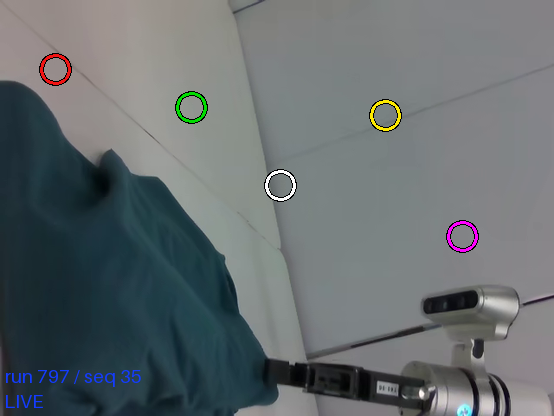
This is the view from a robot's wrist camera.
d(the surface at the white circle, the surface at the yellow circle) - 23.8 cm
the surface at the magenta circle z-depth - 88.6 cm
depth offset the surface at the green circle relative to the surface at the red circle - 29.2 cm
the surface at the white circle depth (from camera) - 103.0 cm
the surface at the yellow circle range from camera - 99.3 cm
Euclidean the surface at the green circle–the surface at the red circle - 30.0 cm
